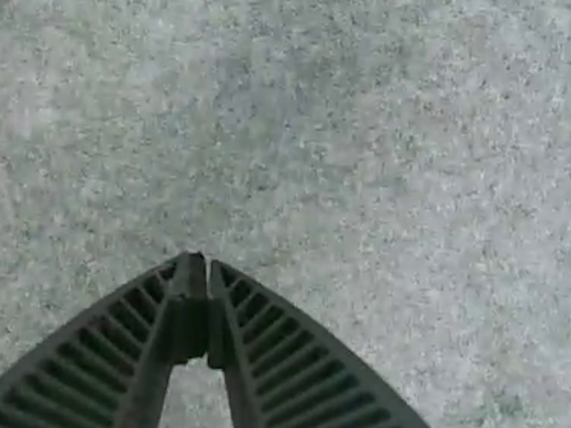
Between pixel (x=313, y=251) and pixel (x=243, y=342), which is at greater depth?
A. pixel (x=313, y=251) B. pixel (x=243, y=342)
A

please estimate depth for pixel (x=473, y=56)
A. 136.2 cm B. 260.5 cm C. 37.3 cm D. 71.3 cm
C

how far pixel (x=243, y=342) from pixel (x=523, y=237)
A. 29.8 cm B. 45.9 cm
A

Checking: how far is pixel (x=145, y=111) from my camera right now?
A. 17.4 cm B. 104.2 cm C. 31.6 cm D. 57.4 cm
C

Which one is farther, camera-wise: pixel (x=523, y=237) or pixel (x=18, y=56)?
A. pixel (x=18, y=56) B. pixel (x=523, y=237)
B

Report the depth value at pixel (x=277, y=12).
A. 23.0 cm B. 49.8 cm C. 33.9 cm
C

